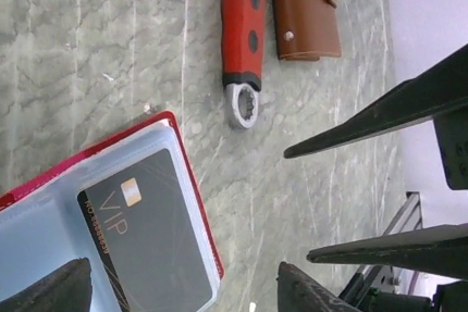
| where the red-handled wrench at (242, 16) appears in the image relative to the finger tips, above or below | Above. |
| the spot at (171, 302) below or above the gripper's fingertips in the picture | Below. |
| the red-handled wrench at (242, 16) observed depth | 11.3 inches. |
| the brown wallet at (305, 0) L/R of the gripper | Right. |
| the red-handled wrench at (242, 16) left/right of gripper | Right. |
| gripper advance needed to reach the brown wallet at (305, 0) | 10.4 inches. |
